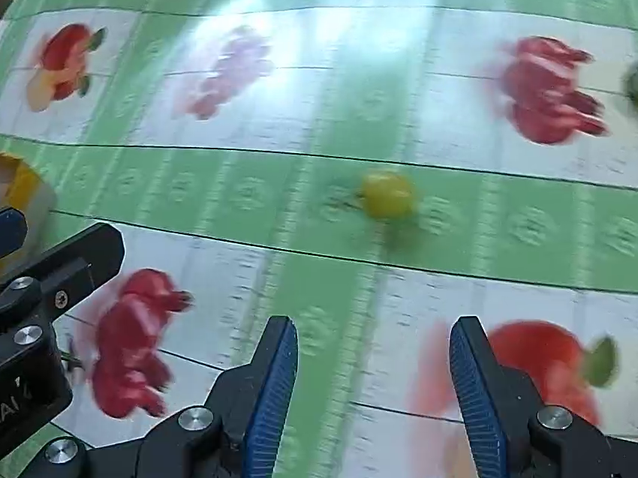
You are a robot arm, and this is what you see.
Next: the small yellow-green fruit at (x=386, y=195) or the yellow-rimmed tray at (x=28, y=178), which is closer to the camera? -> The small yellow-green fruit
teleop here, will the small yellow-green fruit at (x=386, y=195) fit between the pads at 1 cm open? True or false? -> False
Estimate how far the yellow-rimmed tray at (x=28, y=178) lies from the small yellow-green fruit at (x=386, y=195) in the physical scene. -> About 25.2 cm
